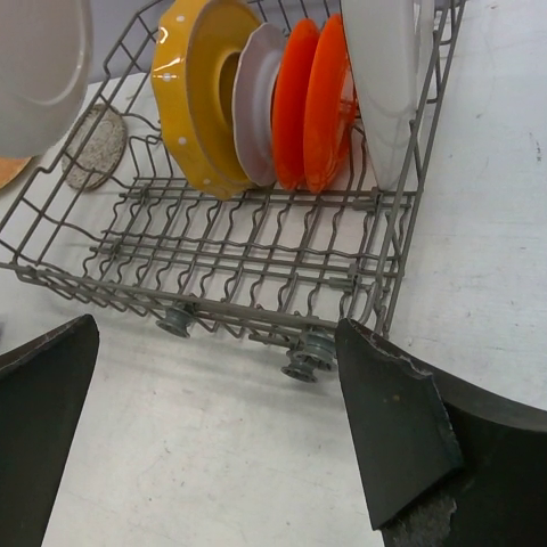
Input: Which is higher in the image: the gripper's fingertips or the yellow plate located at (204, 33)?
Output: In the image, the yellow plate located at (204, 33) appears higher than the gripper's fingertips.
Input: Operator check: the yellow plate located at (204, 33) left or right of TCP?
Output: To bring the tool in line with the yellow plate located at (204, 33), nudge it left.
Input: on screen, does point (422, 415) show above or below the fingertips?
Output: Point (422, 415) appears below the fingertips in the image.
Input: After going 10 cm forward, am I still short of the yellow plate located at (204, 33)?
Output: Yes.
